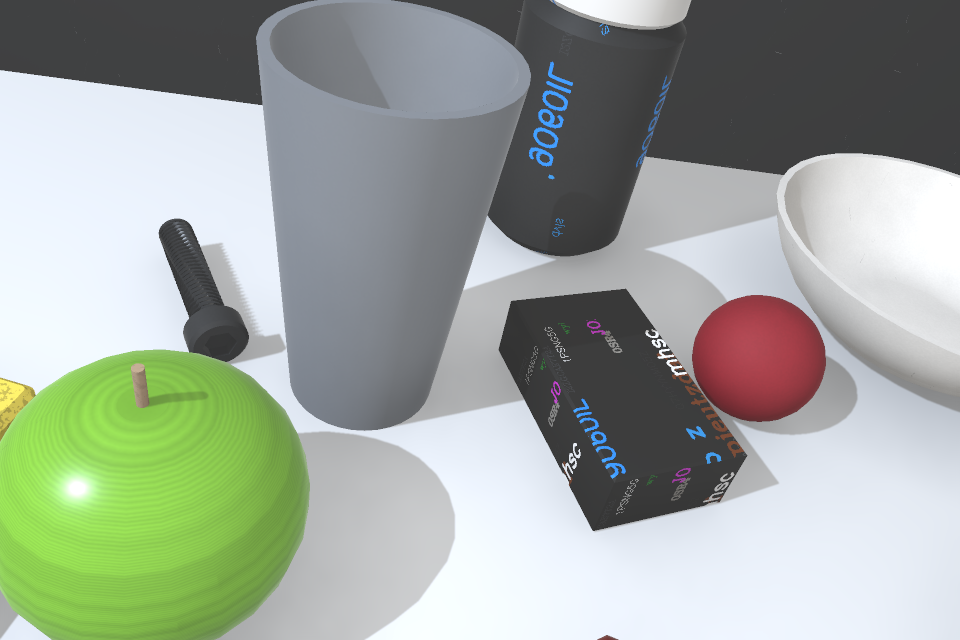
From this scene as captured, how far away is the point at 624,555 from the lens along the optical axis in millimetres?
234

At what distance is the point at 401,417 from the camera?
25.4 centimetres

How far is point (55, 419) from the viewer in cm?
16.2

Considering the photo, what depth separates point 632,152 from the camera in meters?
0.31

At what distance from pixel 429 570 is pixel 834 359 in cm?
18.9

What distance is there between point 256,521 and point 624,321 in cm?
14.9

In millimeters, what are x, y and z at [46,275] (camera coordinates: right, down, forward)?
(-148, -15, 279)

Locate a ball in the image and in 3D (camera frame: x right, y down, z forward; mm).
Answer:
(759,358), at (88, 12, 256)

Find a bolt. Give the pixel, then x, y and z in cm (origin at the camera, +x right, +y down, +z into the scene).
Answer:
[201,296], at (-9.0, -0.8, 26.3)

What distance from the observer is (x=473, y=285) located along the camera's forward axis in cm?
31.5

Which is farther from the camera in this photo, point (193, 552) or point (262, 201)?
point (262, 201)

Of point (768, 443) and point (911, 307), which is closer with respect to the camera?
point (768, 443)

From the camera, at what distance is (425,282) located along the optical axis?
21.1cm

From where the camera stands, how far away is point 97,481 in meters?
0.15

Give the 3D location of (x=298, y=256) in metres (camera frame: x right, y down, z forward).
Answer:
(-0.046, -0.016, 0.209)

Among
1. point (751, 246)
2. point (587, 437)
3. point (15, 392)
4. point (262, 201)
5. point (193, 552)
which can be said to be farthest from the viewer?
point (751, 246)

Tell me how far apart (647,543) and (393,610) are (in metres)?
0.08

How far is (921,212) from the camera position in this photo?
0.37 meters

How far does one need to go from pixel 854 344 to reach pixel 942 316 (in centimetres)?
7.7
